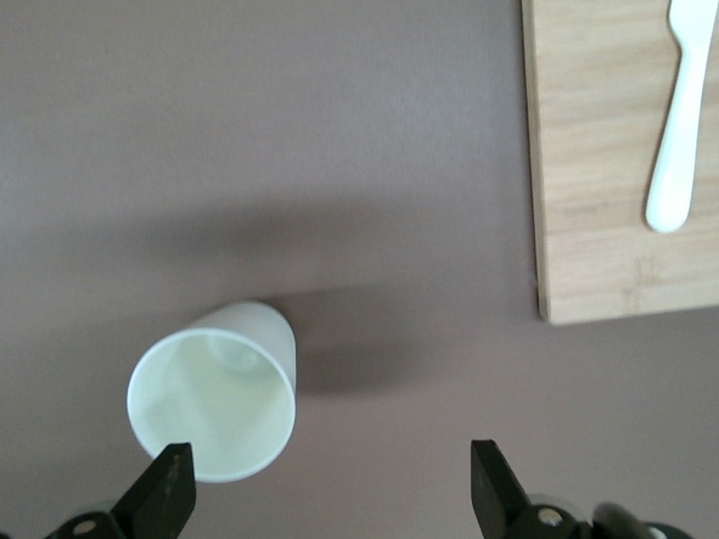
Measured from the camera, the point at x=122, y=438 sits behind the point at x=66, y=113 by 43mm.
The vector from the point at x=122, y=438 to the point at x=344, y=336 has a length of 162mm.
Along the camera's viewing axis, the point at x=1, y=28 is 252mm out.
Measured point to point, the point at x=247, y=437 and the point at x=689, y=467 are 293mm apart.
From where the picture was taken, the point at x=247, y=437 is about 231mm away.
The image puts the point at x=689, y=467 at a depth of 310mm.
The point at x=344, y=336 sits 290mm from the camera.
